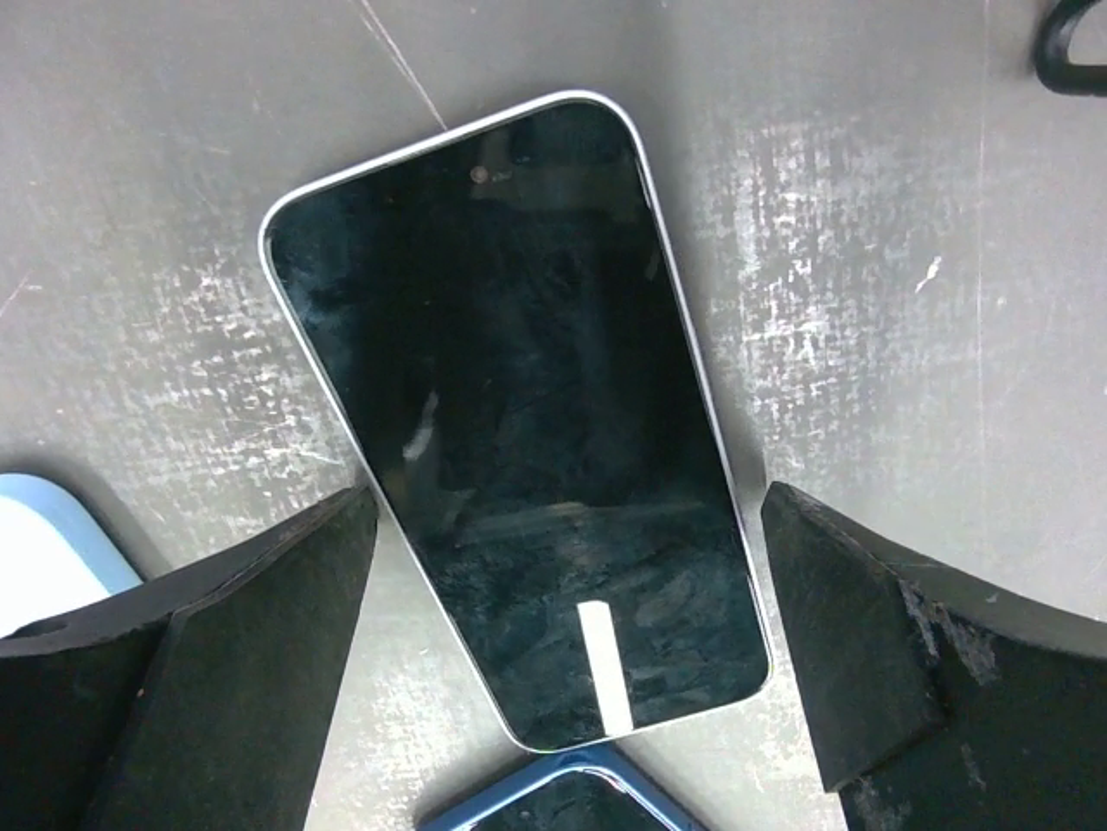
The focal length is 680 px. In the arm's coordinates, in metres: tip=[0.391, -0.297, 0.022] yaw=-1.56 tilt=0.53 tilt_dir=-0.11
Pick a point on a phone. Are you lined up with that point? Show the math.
Phone: at (478, 289)
Where the gripper would land: (566, 503)
Offset right in the image ~ -0.016 m
Offset up in the image ~ 0.048 m
Image right, in the arm's axes = (cos(yaw), sin(yaw)) = (cos(-1.56), sin(-1.56)) = (0.011, -1.000)
Image up, in the arm's axes = (-sin(yaw), cos(yaw)) = (1.000, 0.011)
Move = offset right * image right + offset up * image up = -0.016 * (0.011, -1.000) + 0.048 * (1.000, 0.011) = (0.048, 0.017) m
Target = tip + move = (0.391, -0.297) + (0.048, 0.017) = (0.439, -0.280) m
Distance to move = sqrt(0.048**2 + 0.017**2) = 0.051 m
Lined up (within 0.02 m)? 0.051 >= 0.02, so no
